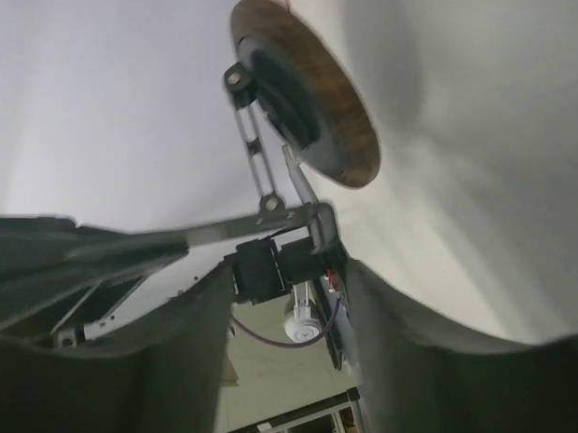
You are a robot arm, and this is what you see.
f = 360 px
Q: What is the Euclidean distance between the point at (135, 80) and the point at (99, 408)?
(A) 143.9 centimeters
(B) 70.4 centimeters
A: (B) 70.4 centimeters
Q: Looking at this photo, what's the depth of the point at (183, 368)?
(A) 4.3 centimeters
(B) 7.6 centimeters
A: (B) 7.6 centimeters
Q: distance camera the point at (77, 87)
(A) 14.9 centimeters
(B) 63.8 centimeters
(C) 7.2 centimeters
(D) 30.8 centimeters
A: (B) 63.8 centimeters
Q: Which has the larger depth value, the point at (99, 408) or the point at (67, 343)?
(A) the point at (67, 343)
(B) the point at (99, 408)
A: (A) the point at (67, 343)
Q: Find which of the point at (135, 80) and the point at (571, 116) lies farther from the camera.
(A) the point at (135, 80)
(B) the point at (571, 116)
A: (A) the point at (135, 80)
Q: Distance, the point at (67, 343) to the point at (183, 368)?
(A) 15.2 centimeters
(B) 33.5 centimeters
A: (A) 15.2 centimeters
